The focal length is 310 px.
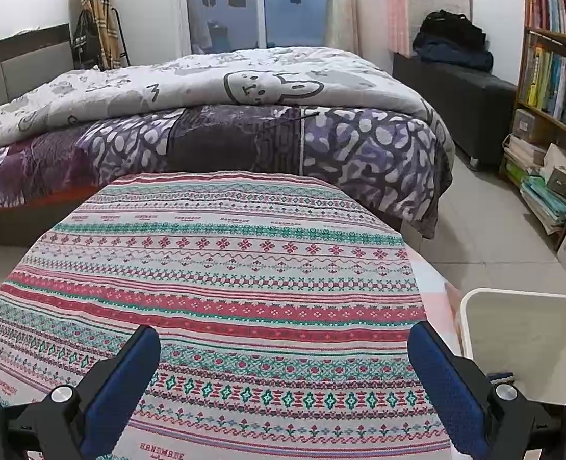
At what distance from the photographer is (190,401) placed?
9.25 inches

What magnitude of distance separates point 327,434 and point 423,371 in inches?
6.54

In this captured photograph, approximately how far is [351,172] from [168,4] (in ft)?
8.44

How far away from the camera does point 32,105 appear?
1117 millimetres

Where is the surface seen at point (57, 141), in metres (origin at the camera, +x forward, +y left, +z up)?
(0.643, 0.587, 0.239)

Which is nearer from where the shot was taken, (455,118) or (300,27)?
(455,118)

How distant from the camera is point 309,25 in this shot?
2167 millimetres

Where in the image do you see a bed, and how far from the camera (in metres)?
(199, 128), 0.581 metres

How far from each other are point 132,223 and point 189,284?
0.550ft

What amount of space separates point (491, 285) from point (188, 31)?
9.110ft

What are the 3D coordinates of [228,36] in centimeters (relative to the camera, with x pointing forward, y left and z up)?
(227.6, 45.9, 164.0)

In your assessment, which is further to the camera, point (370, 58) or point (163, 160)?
point (370, 58)

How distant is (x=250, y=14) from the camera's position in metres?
2.15

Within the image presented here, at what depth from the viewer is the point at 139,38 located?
86.19 inches

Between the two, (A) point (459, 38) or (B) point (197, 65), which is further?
(A) point (459, 38)

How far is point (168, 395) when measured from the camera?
0.781 ft

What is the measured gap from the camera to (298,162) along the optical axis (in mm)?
571

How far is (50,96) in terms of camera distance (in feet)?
3.92
